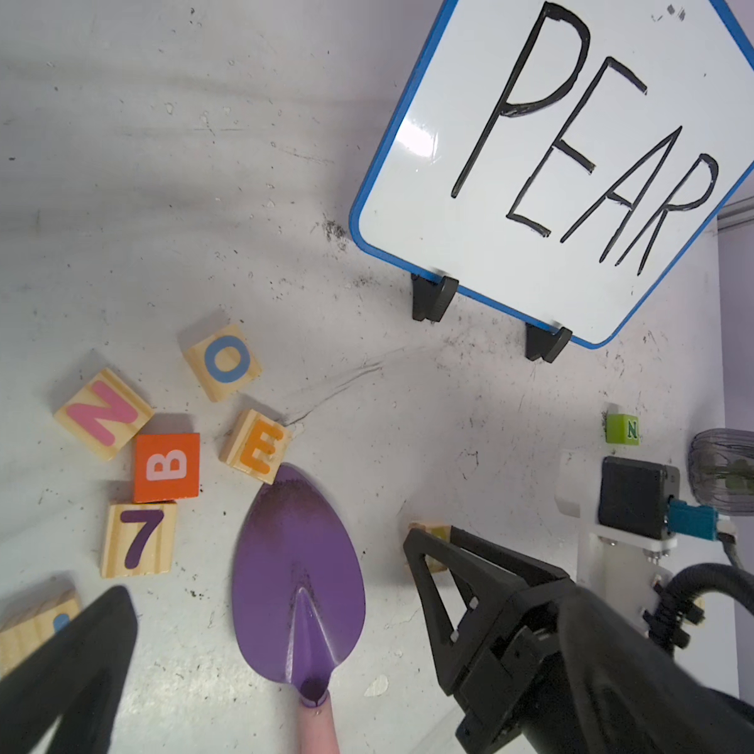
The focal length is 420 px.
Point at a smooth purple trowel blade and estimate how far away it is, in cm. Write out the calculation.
Position in the image: (298, 577)
Opposite edges: (236, 550), (364, 616)
Apparent size = sqrt((364 - 236)^2 + (616 - 550)^2) = 144 px
Physical size ≈ 7.9 cm
Distance = focal length * physical size / apparent size = 420 * 7.9 / 144 = 23.0 cm
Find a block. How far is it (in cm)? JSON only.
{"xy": [105, 415], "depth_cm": 19.3}
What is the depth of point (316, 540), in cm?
23.6
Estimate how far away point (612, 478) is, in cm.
19.7
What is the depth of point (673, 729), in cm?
6.4
